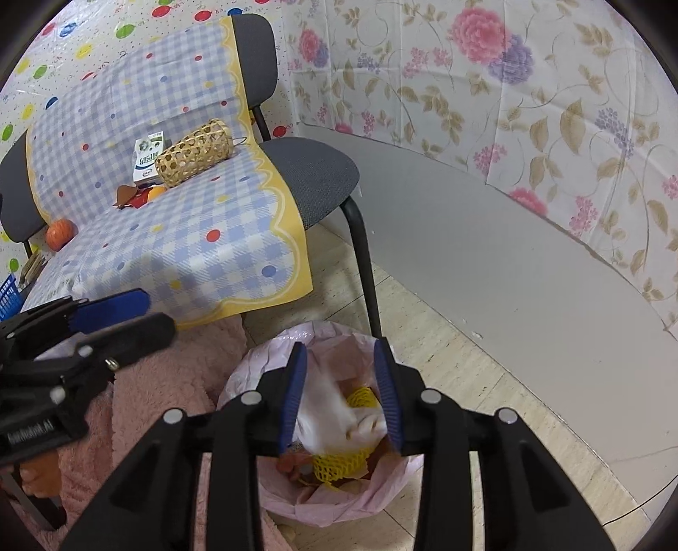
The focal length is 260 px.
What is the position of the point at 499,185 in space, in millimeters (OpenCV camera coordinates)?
(277, -173, 363)

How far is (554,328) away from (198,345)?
0.632m

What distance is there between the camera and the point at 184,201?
0.969ft

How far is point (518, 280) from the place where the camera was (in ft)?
1.377

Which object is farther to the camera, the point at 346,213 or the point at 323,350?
the point at 323,350

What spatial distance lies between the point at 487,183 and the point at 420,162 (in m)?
0.157

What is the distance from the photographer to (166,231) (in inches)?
9.63

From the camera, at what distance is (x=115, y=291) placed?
0.202m

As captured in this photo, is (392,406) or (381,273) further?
(381,273)

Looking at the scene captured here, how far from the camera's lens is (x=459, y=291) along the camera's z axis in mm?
583

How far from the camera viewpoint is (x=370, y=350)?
34.5 cm

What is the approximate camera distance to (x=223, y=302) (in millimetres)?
261

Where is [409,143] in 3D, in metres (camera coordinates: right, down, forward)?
(0.149, -0.299, 0.476)

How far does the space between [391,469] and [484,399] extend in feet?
1.336

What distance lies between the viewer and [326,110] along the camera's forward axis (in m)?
0.618

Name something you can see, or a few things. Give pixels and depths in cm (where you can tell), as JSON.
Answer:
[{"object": "wicker tube", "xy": [195, 153], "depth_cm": 35.2}, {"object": "blue checked cloth", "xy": [190, 237], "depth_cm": 23.2}, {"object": "grey chair", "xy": [321, 178], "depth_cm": 28.2}, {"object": "orange fruit", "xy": [61, 231]}, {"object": "pink bag", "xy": [271, 352], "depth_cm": 35.4}, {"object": "blurred white paper", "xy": [334, 407]}]

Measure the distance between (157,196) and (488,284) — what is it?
659 millimetres

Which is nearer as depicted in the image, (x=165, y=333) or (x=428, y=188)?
(x=165, y=333)
